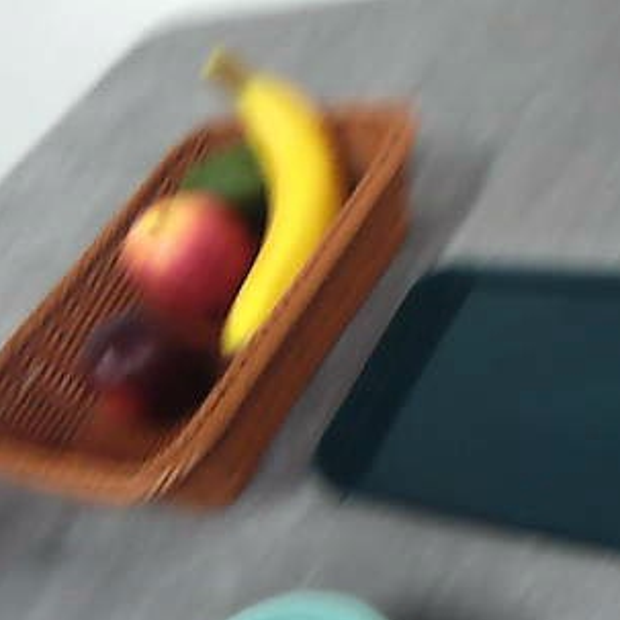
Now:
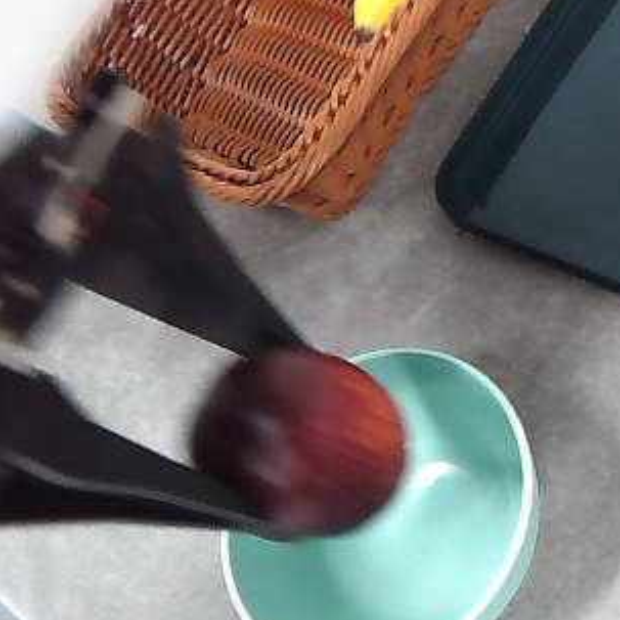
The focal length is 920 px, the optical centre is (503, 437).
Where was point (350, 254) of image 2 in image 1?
[240, 537]
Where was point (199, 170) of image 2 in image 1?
[88, 475]
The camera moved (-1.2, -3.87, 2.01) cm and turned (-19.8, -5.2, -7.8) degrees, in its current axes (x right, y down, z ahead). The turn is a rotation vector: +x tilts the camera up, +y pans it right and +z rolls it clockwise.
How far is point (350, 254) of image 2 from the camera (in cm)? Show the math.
Match in image 1: (240, 537)
Lens distortion: small
Without the rotation = (240, 537) rotated by (19.8, 5.2, 7.8) degrees = (333, 185)
Parallax in y = 185 - 254 = -69 px
Pixels from centre = 185 - 437 = -252 px
Depth = (focal length · move down - pixels from centre · move ahead) / parallax = (920 · (-3.87) - (-252) · 2.01) / (-69) = (-3560.4 - (-506.52)) / (-69) = -3053.88 / (-69) = 44.3 cm
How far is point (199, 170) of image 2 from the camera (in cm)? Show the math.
Match in image 1: (88, 475)
Lens distortion: small
Without the rotation = (88, 475) rotated by (19.8, 5.2, 7.8) degrees = (186, 100)
Parallax in y = 100 - 170 = -70 px
Pixels from centre = 100 - 437 = -337 px
Depth = (focal length · move down - pixels from centre · move ahead) / parallax = (920 · (-3.87) - (-337) · 2.01) / (-70) = (-3560.4 - (-677.37)) / (-70) = -2883.03 / (-70) = 41.2 cm
